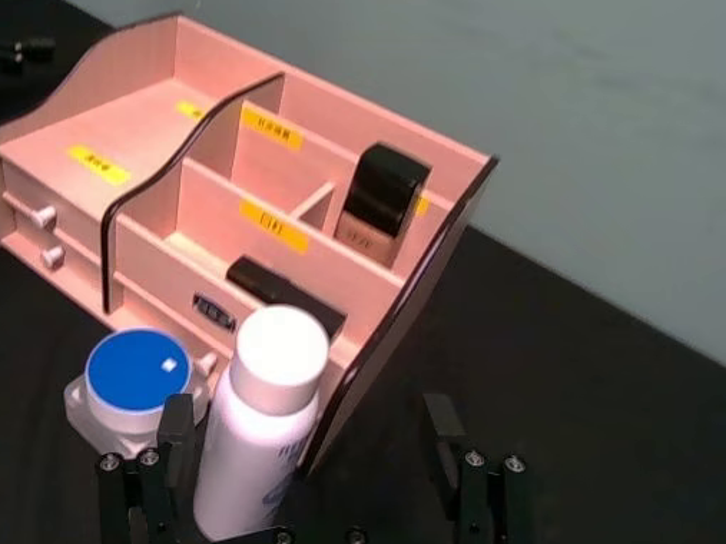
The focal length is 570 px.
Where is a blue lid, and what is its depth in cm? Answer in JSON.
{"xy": [136, 368], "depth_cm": 29.4}
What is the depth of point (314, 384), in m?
0.207
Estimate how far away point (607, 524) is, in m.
0.333
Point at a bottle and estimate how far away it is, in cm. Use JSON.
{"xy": [264, 404], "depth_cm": 21.0}
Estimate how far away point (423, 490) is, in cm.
32.8
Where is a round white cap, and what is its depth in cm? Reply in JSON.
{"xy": [282, 344], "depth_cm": 21.0}
